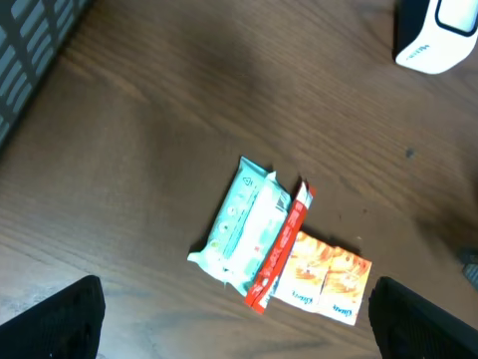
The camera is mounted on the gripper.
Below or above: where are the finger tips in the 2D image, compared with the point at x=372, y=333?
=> Above
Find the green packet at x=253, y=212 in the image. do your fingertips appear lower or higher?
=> Lower
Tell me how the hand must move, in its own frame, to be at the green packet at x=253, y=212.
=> 0.020 metres to the right, 0.107 metres down and 0.218 metres forward
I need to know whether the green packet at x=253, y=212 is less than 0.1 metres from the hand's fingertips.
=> No
